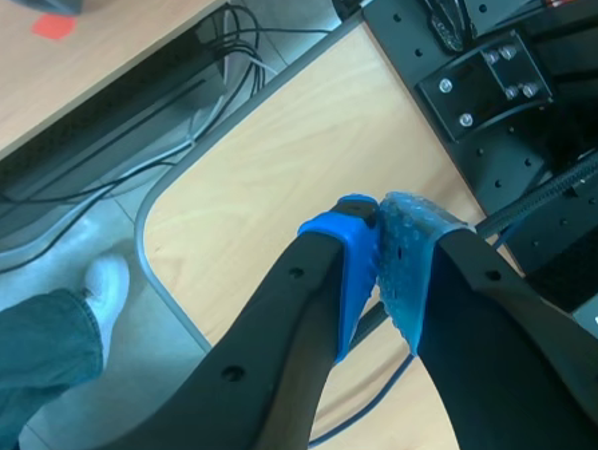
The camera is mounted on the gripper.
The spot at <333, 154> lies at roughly 399 mm from the camera.
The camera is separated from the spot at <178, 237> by 399 mm.
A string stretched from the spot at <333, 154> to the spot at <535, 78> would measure 152 mm.
